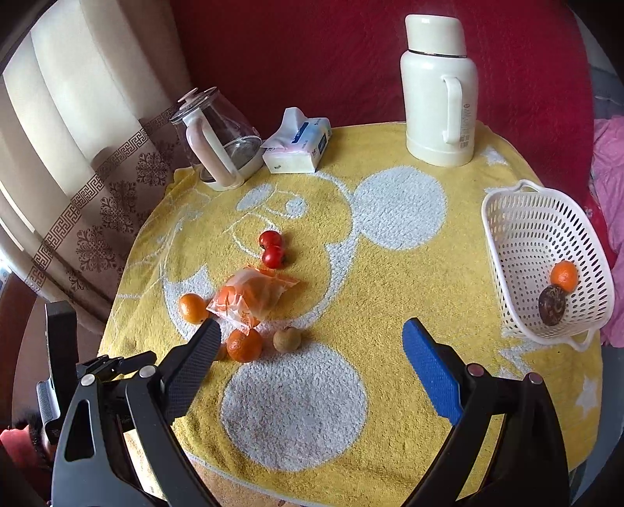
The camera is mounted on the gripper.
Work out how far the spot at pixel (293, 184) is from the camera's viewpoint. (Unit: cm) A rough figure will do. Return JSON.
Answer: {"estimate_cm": 39}
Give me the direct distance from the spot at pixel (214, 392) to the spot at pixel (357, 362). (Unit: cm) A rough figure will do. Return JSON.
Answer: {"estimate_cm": 16}
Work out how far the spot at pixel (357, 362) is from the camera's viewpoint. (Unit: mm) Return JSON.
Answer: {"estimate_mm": 210}
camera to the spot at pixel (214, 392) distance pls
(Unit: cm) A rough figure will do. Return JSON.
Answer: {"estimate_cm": 23}
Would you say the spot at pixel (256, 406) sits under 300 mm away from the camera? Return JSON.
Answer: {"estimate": true}
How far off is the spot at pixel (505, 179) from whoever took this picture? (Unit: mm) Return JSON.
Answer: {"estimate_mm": 271}
